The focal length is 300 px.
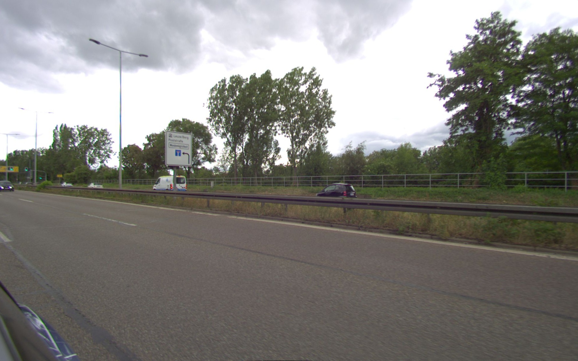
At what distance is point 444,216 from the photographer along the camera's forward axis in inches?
346

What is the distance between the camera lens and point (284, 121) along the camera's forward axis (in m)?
36.1

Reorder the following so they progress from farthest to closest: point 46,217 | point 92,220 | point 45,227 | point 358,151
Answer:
point 358,151 > point 46,217 > point 92,220 > point 45,227

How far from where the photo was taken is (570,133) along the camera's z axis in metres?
21.8

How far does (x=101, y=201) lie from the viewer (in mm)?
22216

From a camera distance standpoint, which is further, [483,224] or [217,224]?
[217,224]

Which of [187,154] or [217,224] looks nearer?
[217,224]

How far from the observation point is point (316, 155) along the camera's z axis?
4310 centimetres

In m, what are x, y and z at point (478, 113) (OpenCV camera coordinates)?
(16.28, -5.39, 25.24)

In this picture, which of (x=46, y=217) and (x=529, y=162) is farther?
(x=529, y=162)

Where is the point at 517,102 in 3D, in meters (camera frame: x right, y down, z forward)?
(20.13, -6.52, 26.00)

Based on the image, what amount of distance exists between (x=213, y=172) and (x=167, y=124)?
12950 mm

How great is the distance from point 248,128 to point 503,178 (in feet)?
104

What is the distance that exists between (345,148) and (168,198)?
87.3ft

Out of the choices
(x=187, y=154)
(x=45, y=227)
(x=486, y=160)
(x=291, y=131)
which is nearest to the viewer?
(x=45, y=227)

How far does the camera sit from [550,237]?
6.38m

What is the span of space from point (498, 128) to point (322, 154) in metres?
21.8

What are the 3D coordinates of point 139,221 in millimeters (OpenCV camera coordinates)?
(-5564, 1573, 11521)

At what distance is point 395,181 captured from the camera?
3283 cm

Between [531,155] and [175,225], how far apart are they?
1072 inches

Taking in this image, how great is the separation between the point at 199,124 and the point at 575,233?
197ft

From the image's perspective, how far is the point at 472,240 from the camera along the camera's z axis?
709cm

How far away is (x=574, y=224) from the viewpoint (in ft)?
23.0
